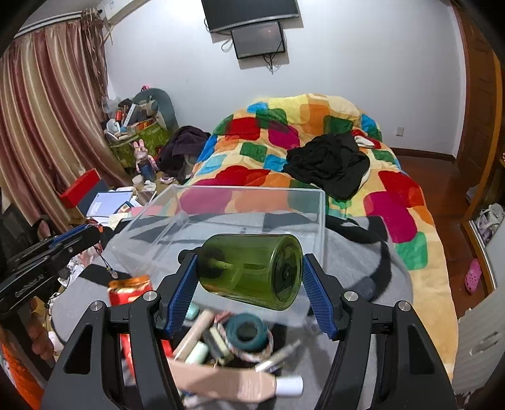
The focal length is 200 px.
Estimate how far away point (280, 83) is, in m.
1.369
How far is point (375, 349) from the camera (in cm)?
12.9
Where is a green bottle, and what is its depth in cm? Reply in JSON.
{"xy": [252, 271], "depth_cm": 9.5}
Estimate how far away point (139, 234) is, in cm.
26.6
